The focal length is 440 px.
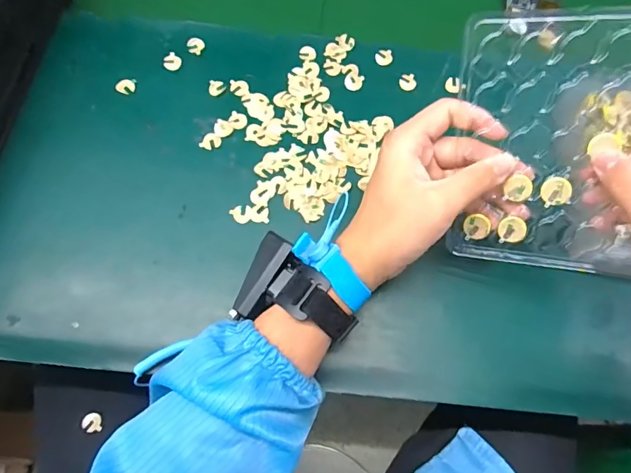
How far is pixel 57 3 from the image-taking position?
0.474m

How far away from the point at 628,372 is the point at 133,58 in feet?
1.831

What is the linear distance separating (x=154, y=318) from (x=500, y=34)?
13.64 inches

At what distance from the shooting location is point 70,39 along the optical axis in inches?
18.57

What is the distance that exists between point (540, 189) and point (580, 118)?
5.3 centimetres

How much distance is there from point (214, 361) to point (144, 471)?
0.264 ft

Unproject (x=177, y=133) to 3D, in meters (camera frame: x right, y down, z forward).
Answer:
(-0.136, -0.103, 0.437)

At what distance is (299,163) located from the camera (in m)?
0.421

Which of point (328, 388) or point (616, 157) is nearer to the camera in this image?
point (616, 157)

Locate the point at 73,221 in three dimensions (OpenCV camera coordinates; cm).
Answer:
(-22.3, -1.4, 41.3)

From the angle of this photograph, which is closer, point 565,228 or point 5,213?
point 565,228

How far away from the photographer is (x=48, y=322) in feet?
1.264

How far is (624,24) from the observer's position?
0.259 metres

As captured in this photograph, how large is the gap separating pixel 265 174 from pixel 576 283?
30.6cm

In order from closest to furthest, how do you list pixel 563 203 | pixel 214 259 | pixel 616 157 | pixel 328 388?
pixel 616 157 < pixel 563 203 < pixel 328 388 < pixel 214 259

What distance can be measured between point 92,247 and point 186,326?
0.381 ft

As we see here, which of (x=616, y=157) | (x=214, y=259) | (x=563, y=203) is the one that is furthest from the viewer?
(x=214, y=259)

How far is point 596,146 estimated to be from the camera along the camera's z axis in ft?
0.936

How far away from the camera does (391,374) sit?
363 mm

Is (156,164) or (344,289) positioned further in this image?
(156,164)

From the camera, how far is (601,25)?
26.4 cm

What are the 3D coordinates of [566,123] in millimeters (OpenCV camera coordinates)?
(171, -77, 291)

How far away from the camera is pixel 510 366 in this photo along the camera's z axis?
1.239 ft
